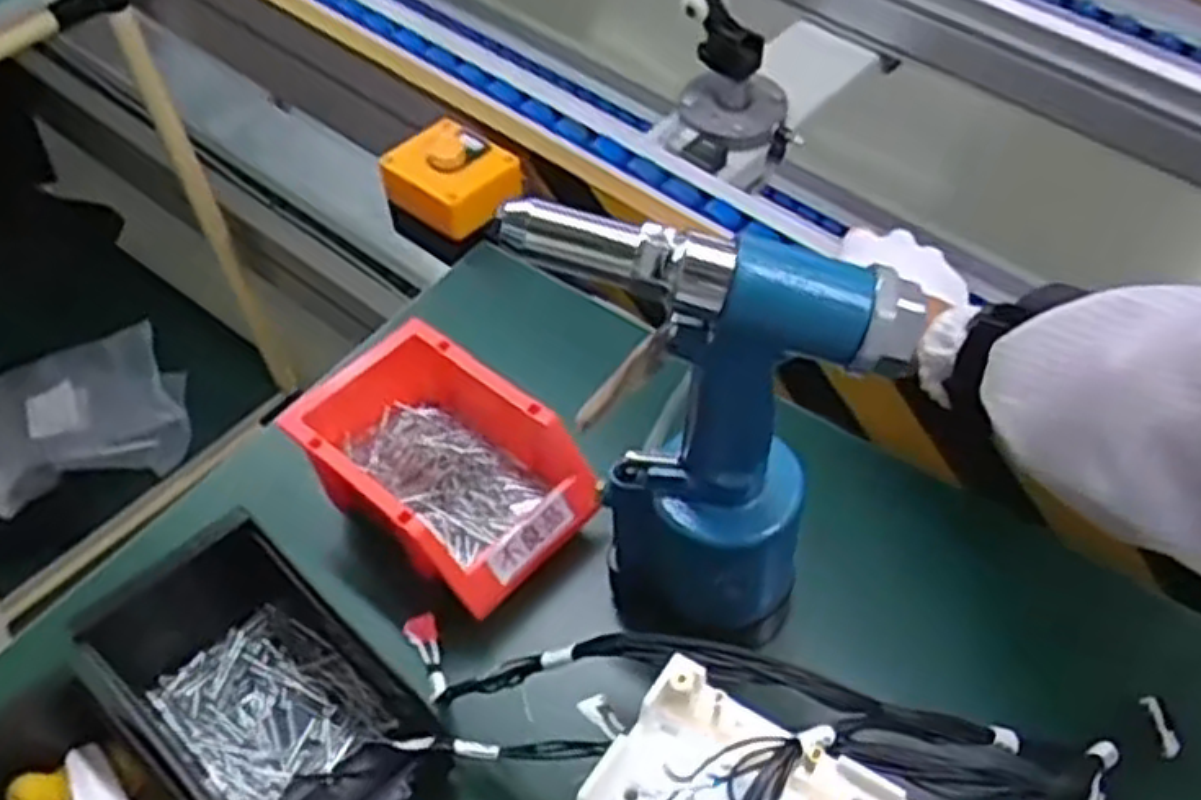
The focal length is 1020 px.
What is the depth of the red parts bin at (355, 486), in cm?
59.8
